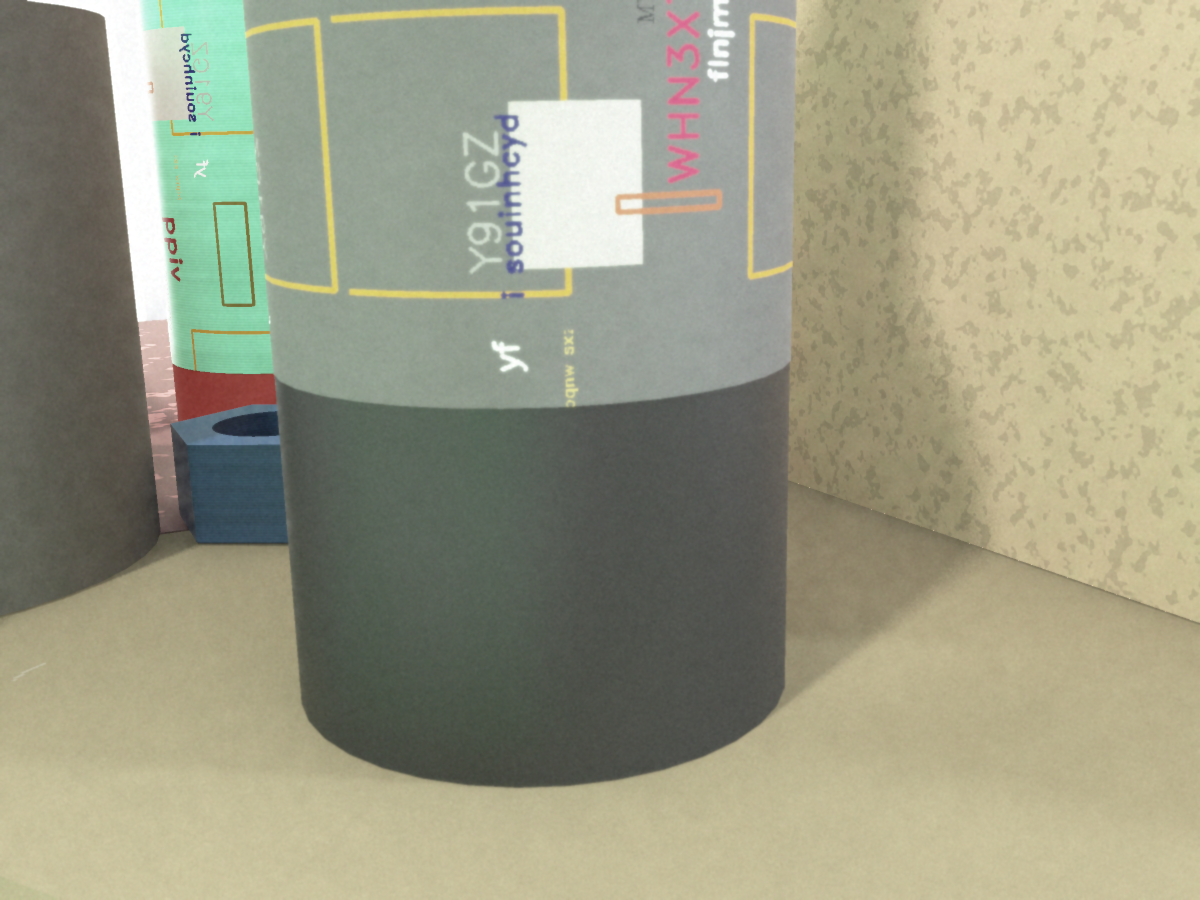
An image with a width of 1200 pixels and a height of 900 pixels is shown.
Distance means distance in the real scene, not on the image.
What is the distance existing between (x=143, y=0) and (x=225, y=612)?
15.7 centimetres

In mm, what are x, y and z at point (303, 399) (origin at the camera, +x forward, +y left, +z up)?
(133, 31, 5)

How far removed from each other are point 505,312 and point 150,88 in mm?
194

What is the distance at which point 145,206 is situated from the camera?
4952mm

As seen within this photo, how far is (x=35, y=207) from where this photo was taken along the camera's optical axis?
0.179 metres

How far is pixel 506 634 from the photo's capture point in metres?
0.128

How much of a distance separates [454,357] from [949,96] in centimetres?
11.0

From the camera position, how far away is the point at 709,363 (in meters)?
0.128

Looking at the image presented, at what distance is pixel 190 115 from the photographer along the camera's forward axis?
272mm

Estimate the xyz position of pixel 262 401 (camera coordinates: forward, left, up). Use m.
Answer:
(0.284, 0.075, 0.011)

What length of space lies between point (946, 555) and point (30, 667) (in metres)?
0.133

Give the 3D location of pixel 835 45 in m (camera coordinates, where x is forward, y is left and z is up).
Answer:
(0.217, -0.040, 0.069)

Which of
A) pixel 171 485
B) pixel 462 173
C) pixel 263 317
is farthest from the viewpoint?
pixel 263 317

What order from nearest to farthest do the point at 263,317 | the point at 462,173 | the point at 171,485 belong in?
the point at 462,173
the point at 171,485
the point at 263,317

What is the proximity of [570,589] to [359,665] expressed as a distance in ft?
0.084

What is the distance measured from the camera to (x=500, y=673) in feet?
0.423

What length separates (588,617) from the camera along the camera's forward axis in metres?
0.128

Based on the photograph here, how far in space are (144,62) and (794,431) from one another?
0.164 meters

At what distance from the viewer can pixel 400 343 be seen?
0.123 meters

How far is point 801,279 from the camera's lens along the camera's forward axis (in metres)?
0.233

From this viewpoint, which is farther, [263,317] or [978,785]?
[263,317]

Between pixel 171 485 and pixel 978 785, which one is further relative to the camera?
pixel 171 485
